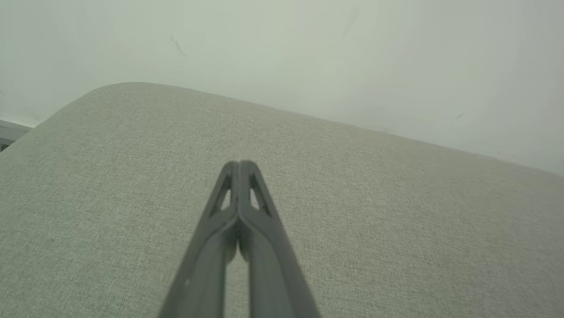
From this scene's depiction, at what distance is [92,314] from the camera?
0.177 meters

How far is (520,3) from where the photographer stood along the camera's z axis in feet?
1.679

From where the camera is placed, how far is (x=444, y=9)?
0.518 m

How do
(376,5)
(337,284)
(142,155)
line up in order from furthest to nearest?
(376,5) > (142,155) > (337,284)

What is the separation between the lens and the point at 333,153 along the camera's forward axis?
375 mm

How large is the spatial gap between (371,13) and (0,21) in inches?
28.19

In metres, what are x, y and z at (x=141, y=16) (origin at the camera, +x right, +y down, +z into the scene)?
(-0.258, -0.263, 0.518)

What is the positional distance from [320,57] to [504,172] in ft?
1.059

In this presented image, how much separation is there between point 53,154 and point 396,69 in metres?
0.549

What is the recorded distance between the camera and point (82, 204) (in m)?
0.231

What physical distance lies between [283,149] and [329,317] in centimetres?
18.1

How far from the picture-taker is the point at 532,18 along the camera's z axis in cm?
52.5

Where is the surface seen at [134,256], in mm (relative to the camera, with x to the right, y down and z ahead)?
(-105, 70, 210)

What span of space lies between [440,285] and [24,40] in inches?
30.94

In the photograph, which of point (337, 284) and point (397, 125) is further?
point (397, 125)

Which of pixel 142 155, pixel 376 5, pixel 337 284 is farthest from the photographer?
pixel 376 5

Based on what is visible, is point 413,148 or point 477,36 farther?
point 477,36

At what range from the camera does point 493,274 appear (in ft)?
0.924

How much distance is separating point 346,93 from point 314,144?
261 millimetres

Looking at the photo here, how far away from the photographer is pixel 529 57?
562mm

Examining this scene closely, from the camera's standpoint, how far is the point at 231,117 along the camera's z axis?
1.284 feet

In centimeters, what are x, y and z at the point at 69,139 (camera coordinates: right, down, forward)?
(-22.4, -2.0, 29.5)

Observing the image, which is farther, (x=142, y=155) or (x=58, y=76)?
(x=58, y=76)
